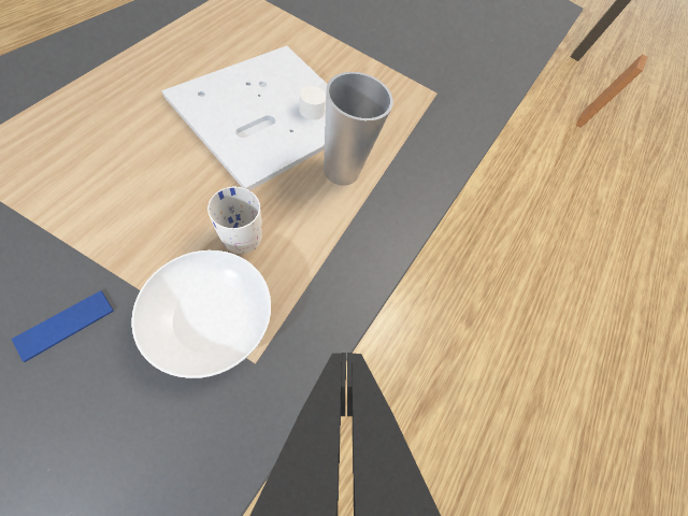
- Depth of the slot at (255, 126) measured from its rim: 8 millimeters
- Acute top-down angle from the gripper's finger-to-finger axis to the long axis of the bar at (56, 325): 40°
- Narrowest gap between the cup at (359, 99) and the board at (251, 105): 15 millimeters
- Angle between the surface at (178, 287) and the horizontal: 33°
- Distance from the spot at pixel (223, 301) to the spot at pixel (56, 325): 143 millimeters
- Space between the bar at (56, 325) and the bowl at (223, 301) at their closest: 39 millimeters
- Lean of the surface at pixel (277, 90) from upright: 90°
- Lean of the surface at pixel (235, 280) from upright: 58°
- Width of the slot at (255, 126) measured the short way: 18 millimeters
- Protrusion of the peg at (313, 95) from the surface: 25 millimeters
